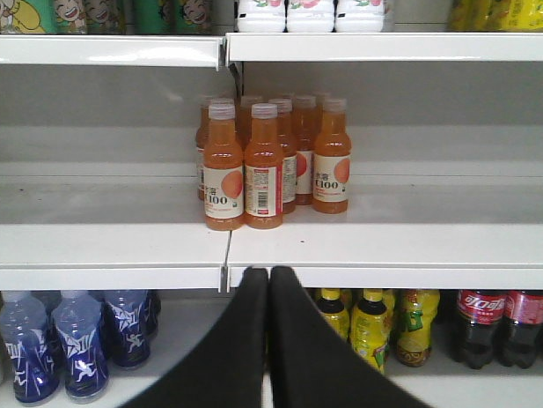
camera range to the spot at pixel (7, 372) ... 793 mm
depth separation the spot at pixel (459, 36) to the spot at pixel (179, 346) ... 402 mm
depth difference (the spot at pixel (540, 330) farther than the spot at pixel (245, 5)) ... 298 mm
camera range to the spot at pixel (474, 262) ... 610 mm
the spot at pixel (474, 262) to the spot at pixel (7, 372) straight line ... 809 mm
